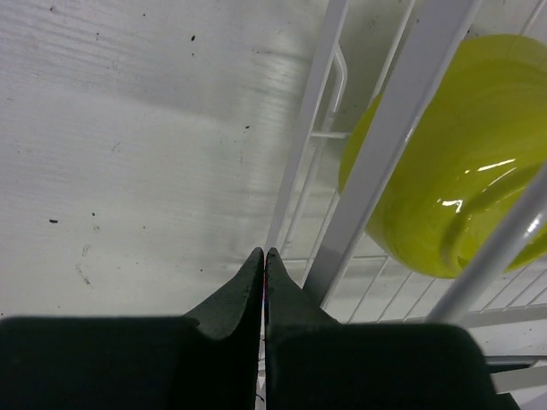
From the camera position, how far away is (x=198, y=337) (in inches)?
1.57

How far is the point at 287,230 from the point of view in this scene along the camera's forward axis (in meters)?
0.25

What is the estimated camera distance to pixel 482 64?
0.407 ft

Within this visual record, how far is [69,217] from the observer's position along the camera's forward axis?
0.682 ft

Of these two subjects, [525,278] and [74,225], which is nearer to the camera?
[74,225]

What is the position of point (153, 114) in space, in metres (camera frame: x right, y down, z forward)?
(-0.060, -0.045, 0.175)

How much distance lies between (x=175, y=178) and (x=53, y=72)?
76mm

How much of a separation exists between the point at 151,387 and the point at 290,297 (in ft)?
0.22

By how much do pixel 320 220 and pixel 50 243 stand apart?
0.18m

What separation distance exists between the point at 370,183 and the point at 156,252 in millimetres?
190

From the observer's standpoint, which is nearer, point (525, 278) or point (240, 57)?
point (240, 57)

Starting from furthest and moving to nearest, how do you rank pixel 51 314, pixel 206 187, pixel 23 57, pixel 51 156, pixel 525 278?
pixel 525 278
pixel 51 314
pixel 206 187
pixel 51 156
pixel 23 57

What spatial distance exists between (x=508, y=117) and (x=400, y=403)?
0.381ft

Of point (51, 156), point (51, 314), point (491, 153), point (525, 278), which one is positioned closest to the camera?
point (491, 153)

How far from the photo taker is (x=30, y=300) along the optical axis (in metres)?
0.25

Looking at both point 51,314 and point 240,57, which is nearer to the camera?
point 240,57

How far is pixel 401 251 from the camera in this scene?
0.14m

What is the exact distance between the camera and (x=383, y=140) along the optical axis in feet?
0.26

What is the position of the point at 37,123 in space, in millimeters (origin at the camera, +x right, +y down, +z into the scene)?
(-113, -39, 168)

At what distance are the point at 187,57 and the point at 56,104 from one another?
0.213 ft

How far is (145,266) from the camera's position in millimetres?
248

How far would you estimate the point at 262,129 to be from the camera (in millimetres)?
192

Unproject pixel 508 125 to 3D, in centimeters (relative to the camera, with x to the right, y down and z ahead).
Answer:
(7.7, -2.6, 11.2)
